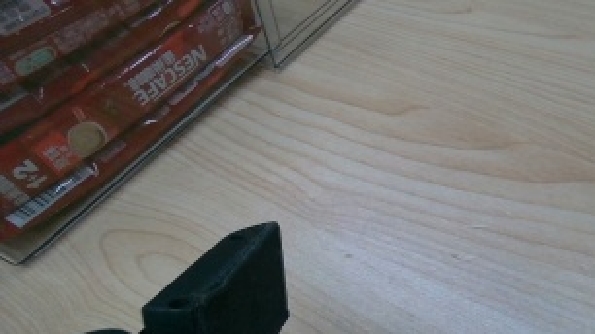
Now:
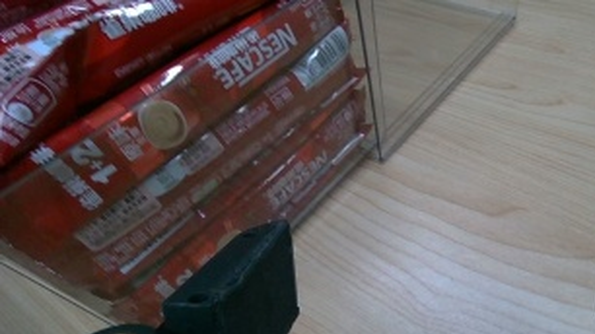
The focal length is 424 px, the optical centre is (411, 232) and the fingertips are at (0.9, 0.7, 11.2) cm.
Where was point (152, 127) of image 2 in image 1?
out of view
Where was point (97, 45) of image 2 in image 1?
out of view
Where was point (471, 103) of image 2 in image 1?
[377, 14]
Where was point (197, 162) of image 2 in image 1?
[13, 20]
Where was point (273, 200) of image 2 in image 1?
[139, 94]
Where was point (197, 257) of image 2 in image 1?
[40, 147]
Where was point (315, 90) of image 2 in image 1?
out of view
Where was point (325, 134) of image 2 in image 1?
[199, 25]
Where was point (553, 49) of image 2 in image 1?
out of view
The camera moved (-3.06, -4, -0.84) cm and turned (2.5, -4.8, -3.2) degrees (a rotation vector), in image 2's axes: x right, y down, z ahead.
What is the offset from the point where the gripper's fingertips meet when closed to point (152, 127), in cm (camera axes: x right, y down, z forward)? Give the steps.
In image 1: out of view, so can't triangulate
Depth by eye ≈ 13.0 cm
Right of the camera = (x - centre x) · depth / focal length = (152 - 411) · 13.0 / 424 = -7.9 cm
Down from the camera = (y - centre y) · depth / focal length = (127 - 232) · 13.0 / 424 = -3.2 cm
Offset = (right, down, depth) - fingertips = (-7.9, -3.2, 13.0) - (0.9, 0.7, 11.2) = (-8.8, -3.9, 1.8) cm
If I closed now, would that point be between the fingertips? no
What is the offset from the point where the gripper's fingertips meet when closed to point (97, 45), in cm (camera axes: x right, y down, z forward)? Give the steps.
In image 1: out of view, so can't triangulate
Depth by eye ≈ 12.4 cm
Right of the camera = (x - centre x) · depth / focal length = (97 - 411) · 12.4 / 424 = -9.2 cm
Down from the camera = (y - centre y) · depth / focal length = (45 - 232) · 12.4 / 424 = -5.5 cm
Offset = (right, down, depth) - fingertips = (-9.2, -5.5, 12.4) - (0.9, 0.7, 11.2) = (-10.1, -6.2, 1.2) cm
If I closed now, would that point be between the fingertips? no
